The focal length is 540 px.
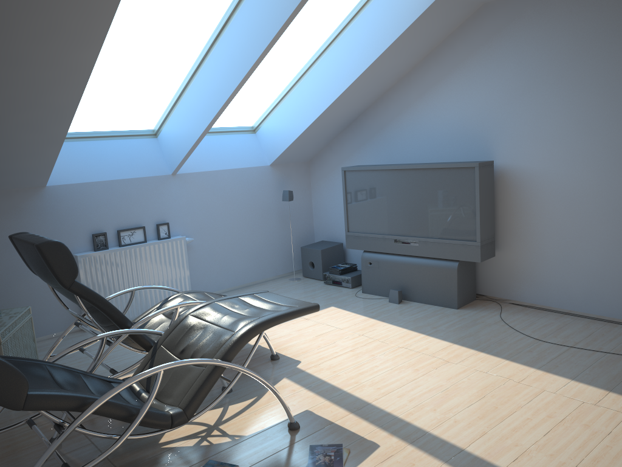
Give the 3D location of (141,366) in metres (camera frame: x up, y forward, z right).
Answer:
(-0.83, 3.36, -1.06)

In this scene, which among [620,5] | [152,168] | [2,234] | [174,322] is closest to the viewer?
[174,322]

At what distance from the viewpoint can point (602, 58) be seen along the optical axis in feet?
14.6

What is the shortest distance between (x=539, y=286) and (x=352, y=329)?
186 cm

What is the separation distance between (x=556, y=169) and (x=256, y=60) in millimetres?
2851

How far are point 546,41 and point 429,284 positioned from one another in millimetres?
2520

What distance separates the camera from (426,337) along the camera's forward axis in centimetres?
469

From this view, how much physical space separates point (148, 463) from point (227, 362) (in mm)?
756

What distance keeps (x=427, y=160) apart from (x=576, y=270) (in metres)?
1.91

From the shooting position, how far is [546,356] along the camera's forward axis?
412 centimetres

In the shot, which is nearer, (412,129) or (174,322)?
(174,322)

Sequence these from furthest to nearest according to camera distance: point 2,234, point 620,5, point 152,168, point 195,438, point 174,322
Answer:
1. point 152,168
2. point 2,234
3. point 620,5
4. point 174,322
5. point 195,438

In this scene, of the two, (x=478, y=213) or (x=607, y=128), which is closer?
(x=607, y=128)

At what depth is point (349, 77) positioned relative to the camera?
18.7ft

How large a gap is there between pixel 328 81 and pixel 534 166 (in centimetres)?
234

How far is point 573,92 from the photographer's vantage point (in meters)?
4.67

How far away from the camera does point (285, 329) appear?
5.15 metres

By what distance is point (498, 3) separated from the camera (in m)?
5.05

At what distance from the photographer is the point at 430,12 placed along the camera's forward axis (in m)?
4.95

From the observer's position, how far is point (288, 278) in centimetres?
717

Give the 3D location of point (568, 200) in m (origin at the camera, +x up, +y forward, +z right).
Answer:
(0.30, 4.85, 2.32)

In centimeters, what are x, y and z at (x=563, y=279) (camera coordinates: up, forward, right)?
(-43, 500, 235)

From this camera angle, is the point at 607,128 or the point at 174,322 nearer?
the point at 174,322
